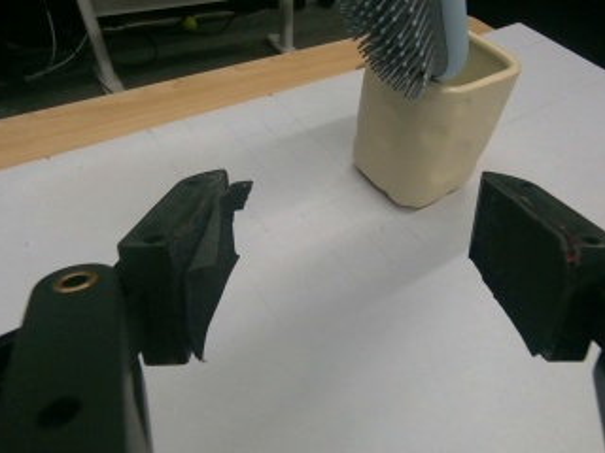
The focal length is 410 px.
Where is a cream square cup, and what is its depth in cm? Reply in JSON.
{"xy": [422, 136], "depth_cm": 26.5}
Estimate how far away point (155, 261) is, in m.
0.07
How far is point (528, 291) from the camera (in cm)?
8.8
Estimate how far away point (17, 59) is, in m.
1.56
